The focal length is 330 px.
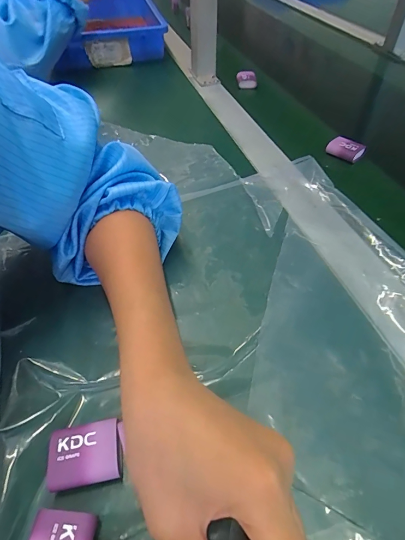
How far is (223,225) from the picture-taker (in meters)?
0.365

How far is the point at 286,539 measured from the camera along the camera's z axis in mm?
128

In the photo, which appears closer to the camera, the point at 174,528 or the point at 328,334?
the point at 174,528

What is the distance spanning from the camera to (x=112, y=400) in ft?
0.796

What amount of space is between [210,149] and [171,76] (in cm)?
33.2

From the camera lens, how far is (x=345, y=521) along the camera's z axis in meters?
0.191

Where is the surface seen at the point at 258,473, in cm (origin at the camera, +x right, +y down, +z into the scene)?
(2.3, 8.5, 13.9)

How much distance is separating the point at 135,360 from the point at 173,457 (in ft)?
0.182

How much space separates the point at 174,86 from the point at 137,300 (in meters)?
0.585

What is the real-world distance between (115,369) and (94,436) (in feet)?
0.164

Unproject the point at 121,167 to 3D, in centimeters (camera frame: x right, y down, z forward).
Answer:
(-6.7, -8.5, 27.7)

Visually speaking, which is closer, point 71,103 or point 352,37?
point 71,103

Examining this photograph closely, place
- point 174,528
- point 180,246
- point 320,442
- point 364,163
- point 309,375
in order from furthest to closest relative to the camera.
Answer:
point 364,163 > point 180,246 > point 309,375 > point 320,442 > point 174,528

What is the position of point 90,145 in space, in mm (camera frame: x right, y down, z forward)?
(-85, -94, 253)

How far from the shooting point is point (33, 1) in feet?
1.691

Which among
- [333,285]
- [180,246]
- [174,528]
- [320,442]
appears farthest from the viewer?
[180,246]

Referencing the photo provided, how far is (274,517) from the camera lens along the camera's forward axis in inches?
5.17

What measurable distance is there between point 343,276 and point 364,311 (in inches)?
1.50

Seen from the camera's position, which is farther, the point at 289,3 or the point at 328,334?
the point at 289,3

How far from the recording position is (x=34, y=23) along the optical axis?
1.715 ft

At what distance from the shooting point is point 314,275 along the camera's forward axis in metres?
0.309

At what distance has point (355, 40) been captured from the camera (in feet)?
2.672

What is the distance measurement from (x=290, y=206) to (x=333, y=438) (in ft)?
0.786
